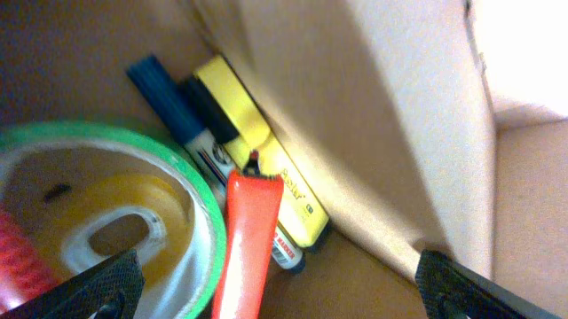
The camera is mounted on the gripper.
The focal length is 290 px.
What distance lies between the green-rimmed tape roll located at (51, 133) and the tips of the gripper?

Looks like 81 mm.

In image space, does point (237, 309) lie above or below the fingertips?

Point (237, 309) appears below the fingertips in the image.

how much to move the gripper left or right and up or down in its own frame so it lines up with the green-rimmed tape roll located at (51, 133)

Shift 69 mm to the left and 42 mm up.

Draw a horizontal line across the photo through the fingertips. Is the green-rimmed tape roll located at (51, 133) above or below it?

In the photo, the green-rimmed tape roll located at (51, 133) is above the fingertips.

